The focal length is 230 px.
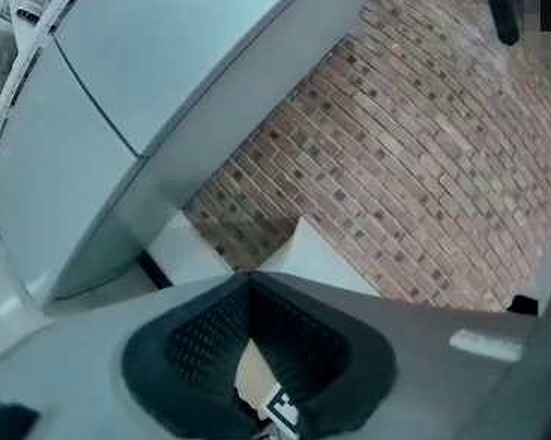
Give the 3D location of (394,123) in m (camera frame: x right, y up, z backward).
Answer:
(0.504, 0.373, -0.846)

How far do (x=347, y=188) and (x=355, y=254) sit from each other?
0.276 m

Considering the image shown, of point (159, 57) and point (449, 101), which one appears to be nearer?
point (159, 57)

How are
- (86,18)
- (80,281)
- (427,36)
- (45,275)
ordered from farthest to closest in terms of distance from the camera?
(427,36) → (80,281) → (45,275) → (86,18)

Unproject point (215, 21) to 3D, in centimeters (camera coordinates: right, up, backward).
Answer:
(-9.7, 34.1, -28.7)

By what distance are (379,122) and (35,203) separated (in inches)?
47.73

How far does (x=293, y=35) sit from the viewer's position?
429 mm

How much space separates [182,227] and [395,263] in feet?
3.085

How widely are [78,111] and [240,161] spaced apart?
668 millimetres

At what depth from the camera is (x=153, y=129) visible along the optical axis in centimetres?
34.0

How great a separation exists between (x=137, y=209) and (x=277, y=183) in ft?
1.847

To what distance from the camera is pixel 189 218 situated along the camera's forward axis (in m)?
1.021

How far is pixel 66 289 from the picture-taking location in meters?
0.563

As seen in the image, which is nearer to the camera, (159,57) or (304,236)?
(159,57)

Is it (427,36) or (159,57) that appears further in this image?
(427,36)

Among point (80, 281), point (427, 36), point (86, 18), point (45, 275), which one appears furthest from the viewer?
point (427, 36)

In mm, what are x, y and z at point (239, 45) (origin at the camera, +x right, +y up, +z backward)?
(-55, 295, -310)

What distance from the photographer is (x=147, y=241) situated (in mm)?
955

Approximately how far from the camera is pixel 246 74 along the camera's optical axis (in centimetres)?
42.9

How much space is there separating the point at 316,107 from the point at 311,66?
0.558 ft

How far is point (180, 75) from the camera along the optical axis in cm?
31.5

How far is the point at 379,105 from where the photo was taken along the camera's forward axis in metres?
0.839

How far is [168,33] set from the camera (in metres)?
0.296
